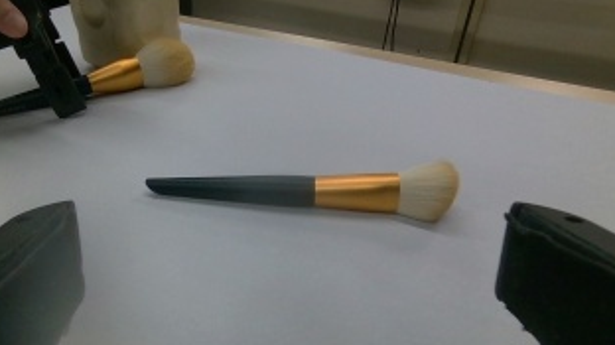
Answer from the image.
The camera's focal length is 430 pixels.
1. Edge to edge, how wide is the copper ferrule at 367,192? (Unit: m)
0.019 m
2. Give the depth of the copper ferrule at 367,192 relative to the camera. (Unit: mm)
235 mm
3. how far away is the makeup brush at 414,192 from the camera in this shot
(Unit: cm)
22.8 cm
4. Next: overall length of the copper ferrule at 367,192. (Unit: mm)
44 mm
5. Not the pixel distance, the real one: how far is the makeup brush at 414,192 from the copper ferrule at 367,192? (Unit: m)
0.024 m
